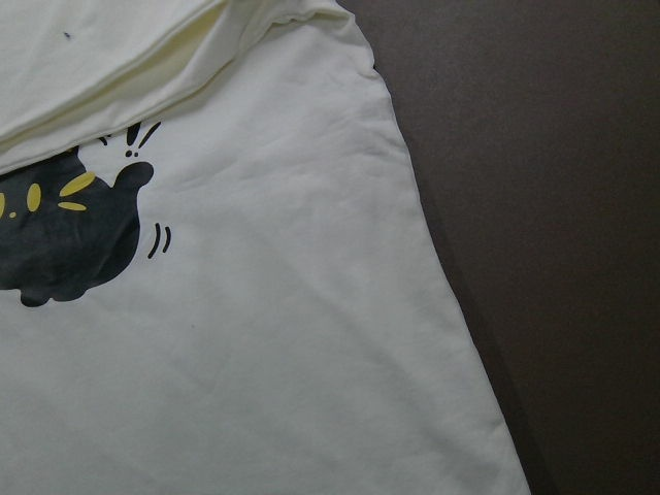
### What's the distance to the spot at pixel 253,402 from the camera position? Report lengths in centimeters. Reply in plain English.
The spot at pixel 253,402 has a depth from the camera of 25.3 centimeters.

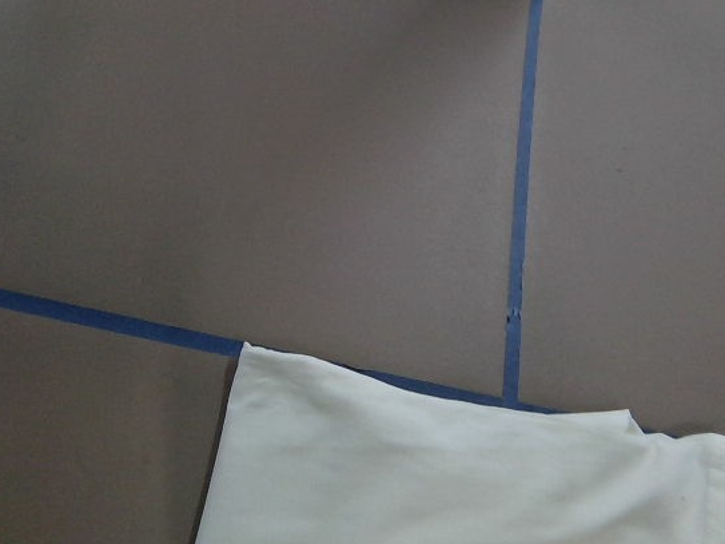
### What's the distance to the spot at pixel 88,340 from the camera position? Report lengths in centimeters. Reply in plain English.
The spot at pixel 88,340 has a depth from the camera of 34.0 centimeters.

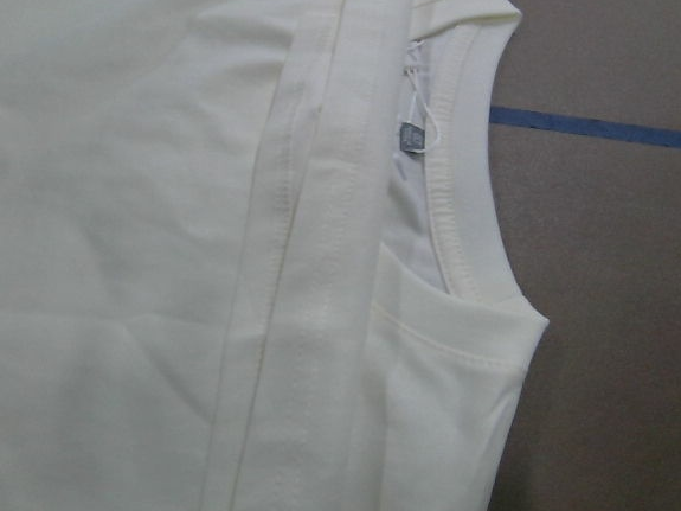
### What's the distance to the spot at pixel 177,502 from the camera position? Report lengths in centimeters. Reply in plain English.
The spot at pixel 177,502 has a depth from the camera of 17.5 centimeters.

